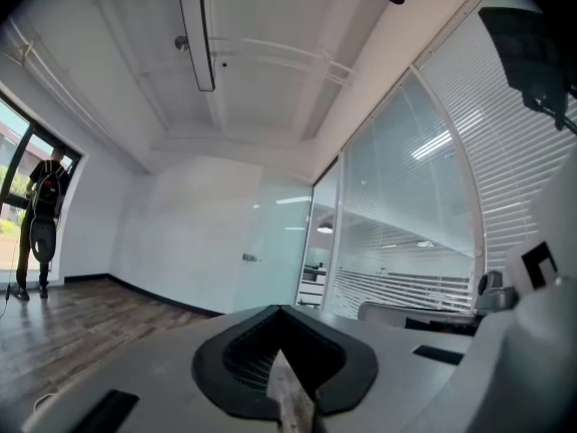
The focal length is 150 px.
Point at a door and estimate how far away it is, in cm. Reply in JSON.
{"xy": [273, 248], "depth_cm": 209.0}
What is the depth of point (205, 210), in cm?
218.9
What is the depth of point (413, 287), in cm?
52.6
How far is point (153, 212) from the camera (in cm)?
206.1
